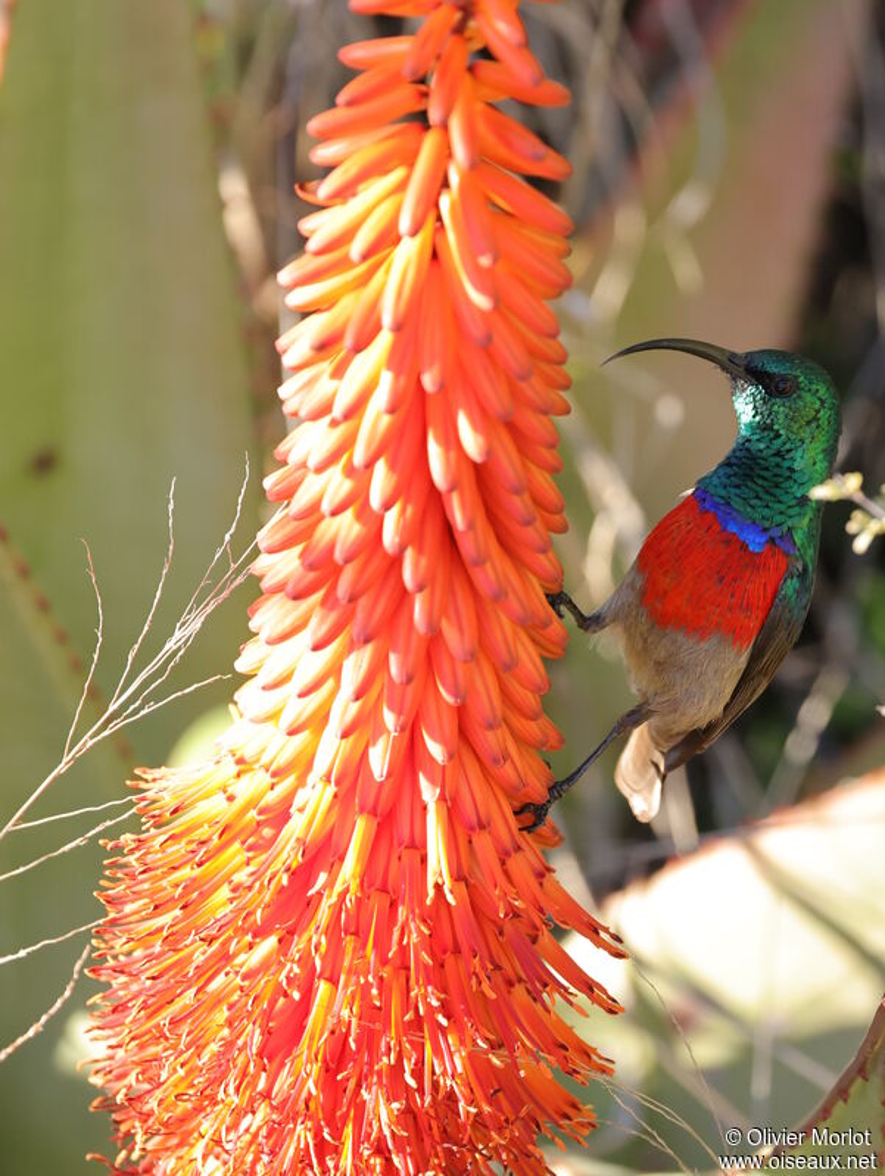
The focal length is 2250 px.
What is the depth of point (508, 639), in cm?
36.7
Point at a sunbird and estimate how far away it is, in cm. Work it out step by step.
Location: (717, 573)
Opposite edges: (633, 811), (801, 356)
Apparent size = sqrt((801 - 633)^2 + (811 - 356)^2) = 485 px
Actual size ≈ 9.6 cm
Distance = focal length * actual size / apparent size = 2250 * 9.6 / 485 = 44.5 cm
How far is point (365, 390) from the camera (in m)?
0.353
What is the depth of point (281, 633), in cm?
36.8
